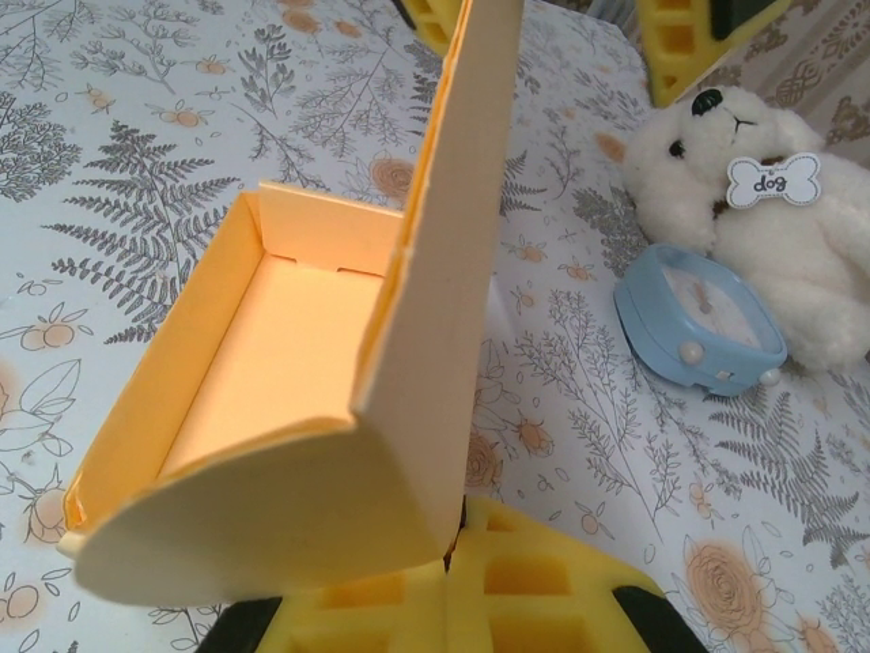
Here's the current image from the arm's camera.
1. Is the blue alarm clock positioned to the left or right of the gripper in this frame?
right
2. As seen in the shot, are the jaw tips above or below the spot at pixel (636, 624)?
above
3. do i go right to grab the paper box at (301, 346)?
nope
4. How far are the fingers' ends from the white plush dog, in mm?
351 mm
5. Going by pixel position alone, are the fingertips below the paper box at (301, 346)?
yep
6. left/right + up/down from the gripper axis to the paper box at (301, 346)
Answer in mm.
left 59 mm and down 33 mm
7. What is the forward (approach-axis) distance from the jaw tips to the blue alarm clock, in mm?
190 mm
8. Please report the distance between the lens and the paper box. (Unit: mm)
228 mm
